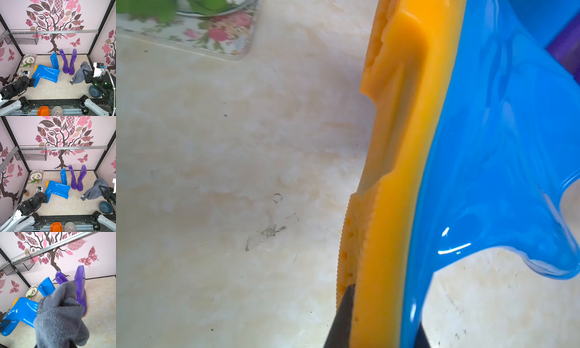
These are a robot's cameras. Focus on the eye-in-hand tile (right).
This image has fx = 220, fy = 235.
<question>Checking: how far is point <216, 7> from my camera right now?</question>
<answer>Approximately 37.2cm.</answer>
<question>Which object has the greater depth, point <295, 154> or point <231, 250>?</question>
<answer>Point <295, 154>.</answer>
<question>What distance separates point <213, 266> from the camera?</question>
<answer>Approximately 27.6cm.</answer>
